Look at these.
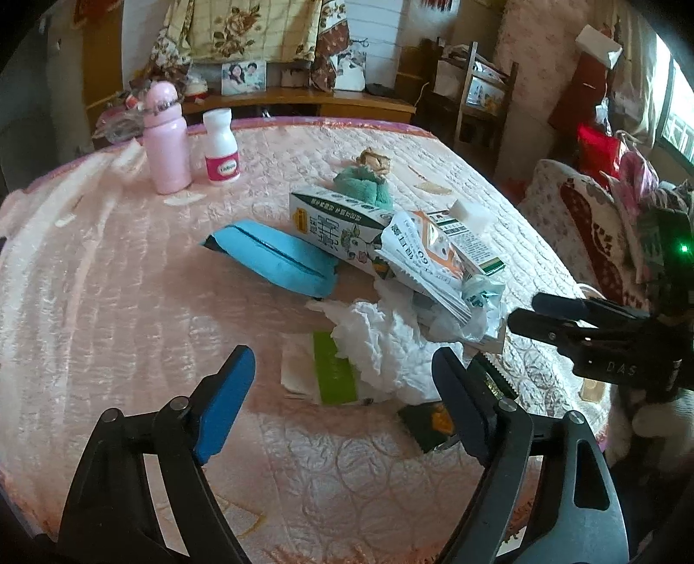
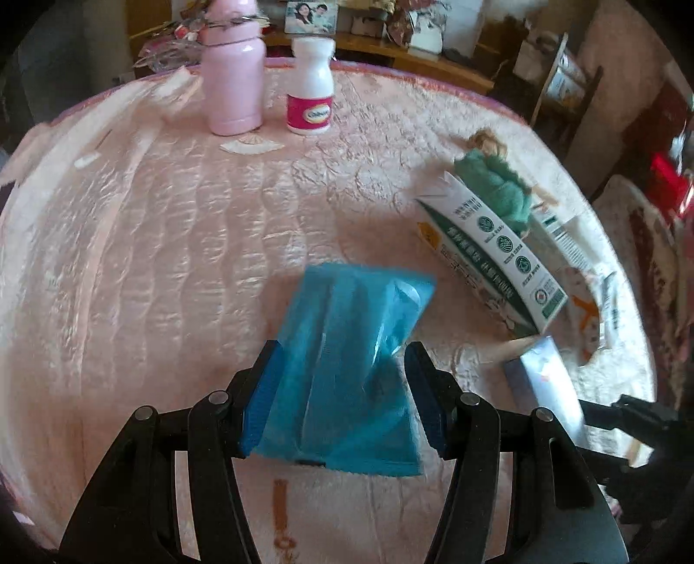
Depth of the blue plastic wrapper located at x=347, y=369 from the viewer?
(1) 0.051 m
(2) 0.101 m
2

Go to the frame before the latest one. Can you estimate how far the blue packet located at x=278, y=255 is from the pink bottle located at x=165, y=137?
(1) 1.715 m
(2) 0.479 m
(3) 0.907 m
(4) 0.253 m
4

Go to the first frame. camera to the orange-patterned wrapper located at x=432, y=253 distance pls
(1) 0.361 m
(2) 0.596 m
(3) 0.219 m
3

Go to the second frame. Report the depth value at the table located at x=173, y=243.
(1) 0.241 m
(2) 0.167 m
2

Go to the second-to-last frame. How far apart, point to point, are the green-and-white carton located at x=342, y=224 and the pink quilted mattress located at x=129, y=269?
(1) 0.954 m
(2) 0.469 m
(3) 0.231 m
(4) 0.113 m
3

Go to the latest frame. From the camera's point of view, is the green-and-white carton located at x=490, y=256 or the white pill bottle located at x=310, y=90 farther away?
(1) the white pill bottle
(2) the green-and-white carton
1

